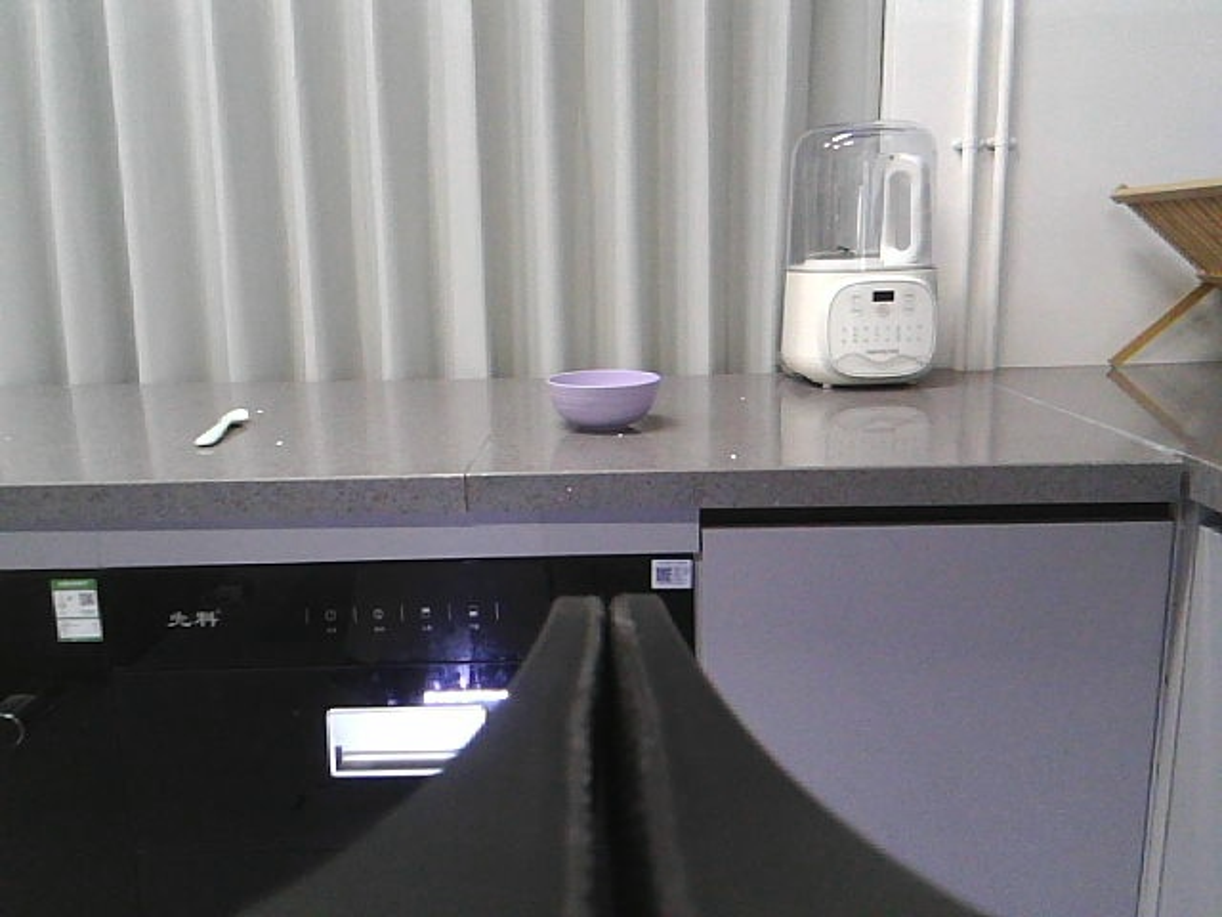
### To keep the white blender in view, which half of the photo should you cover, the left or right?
Left

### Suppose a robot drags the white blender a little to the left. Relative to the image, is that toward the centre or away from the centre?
Toward the centre

